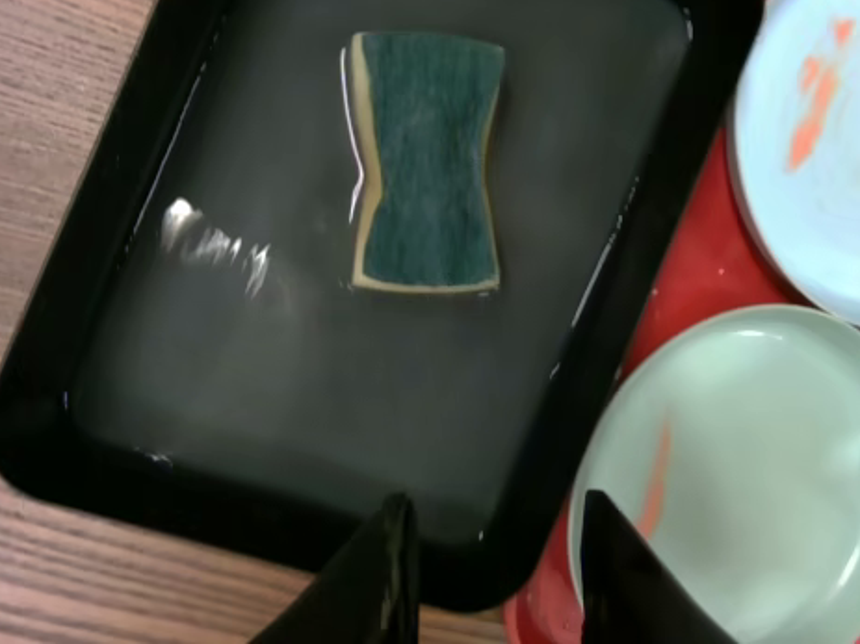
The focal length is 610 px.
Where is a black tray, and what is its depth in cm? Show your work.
Position in the image: (216, 412)
Edge pixels: (108, 121), (630, 331)
Span in pixels = sqrt((630 - 108)^2 + (331 - 121)^2) = 563 px
Real span: about 20.2 cm
Depth = focal length * real span / span in pixels = 610 * 20.2 / 563 = 21.9 cm
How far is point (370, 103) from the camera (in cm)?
21.1
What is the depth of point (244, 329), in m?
0.229
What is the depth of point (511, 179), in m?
0.249
